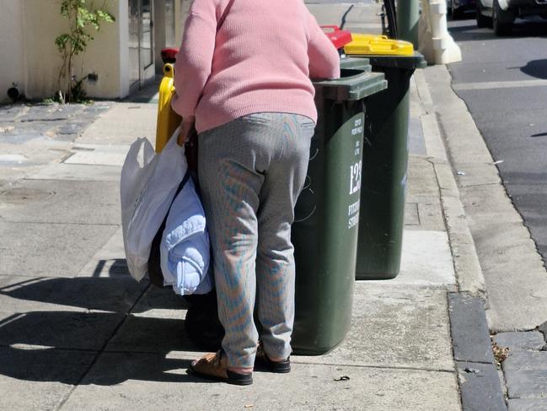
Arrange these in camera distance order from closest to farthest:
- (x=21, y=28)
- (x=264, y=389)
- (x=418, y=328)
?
1. (x=264, y=389)
2. (x=418, y=328)
3. (x=21, y=28)

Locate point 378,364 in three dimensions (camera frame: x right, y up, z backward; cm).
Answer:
(47, -71, -433)

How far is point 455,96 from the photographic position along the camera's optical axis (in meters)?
13.0

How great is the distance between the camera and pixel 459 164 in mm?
9469

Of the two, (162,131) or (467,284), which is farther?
(467,284)

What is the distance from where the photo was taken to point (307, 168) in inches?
157

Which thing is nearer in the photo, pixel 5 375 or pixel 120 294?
pixel 5 375

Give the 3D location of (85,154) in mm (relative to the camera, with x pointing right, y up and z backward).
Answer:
(-1720, 471, -8812)

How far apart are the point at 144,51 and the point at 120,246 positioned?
7507 mm

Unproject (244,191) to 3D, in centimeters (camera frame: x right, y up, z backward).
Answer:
(-11, 6, -379)

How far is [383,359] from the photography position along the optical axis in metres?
4.38

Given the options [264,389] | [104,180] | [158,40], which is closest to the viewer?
[264,389]

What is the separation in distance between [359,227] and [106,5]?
6865 mm

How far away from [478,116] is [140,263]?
26.8ft

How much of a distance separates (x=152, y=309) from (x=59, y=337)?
586 millimetres

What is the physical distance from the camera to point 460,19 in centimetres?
2428

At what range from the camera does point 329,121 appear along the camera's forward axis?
4.14 m

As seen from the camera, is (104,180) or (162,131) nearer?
(162,131)

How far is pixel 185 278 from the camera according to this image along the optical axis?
385 cm

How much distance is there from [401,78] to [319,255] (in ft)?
4.52

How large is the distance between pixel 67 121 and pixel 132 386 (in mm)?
6693

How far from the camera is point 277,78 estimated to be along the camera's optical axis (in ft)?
12.3

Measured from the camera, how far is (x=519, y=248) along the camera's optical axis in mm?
6691
